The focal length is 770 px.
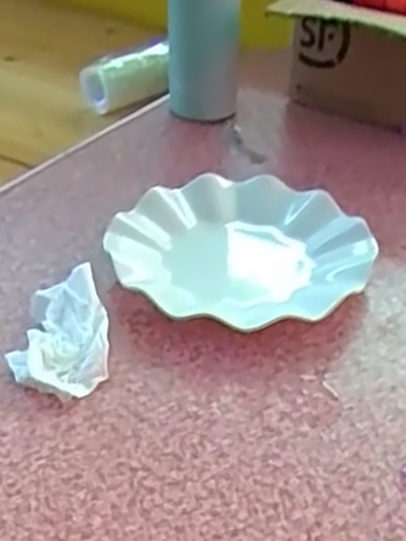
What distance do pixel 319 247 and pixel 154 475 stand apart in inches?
9.15

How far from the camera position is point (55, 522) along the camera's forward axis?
0.39 meters

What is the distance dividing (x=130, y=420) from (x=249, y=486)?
84mm

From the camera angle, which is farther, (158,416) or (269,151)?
(269,151)

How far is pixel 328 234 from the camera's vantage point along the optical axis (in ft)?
1.89

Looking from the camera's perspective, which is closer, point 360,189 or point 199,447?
point 199,447

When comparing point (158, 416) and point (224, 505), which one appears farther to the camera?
point (158, 416)

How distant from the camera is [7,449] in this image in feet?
1.40

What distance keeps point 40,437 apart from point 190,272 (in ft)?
0.57

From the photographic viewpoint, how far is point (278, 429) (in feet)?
1.44

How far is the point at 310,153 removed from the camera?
71.2 cm

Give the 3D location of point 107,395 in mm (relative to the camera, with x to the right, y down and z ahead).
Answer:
(-58, 76, 462)

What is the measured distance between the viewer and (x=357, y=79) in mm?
738

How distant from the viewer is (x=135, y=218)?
0.59 meters

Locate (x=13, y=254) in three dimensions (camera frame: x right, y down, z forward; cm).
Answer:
(-14.0, -1.0, 58.6)

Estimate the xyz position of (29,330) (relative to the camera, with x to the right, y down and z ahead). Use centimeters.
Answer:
(-11.0, 3.9, 49.4)

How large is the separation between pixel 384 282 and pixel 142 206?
0.19 meters

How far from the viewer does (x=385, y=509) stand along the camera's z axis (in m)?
0.39

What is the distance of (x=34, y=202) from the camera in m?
0.65

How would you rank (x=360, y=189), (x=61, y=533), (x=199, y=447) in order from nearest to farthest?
(x=61, y=533), (x=199, y=447), (x=360, y=189)

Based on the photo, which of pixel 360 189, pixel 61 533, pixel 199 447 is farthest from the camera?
pixel 360 189

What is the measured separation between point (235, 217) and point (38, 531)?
0.30 metres

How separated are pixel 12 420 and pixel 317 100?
466 millimetres
